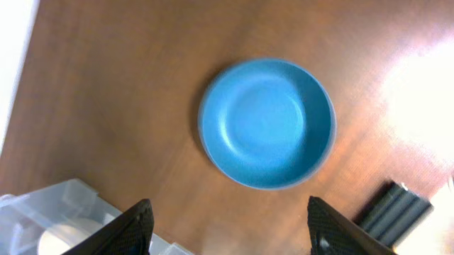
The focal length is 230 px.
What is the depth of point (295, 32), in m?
0.36
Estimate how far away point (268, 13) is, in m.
0.37
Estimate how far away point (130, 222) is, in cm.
7.4
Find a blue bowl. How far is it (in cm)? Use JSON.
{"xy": [267, 117], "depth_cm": 39.4}
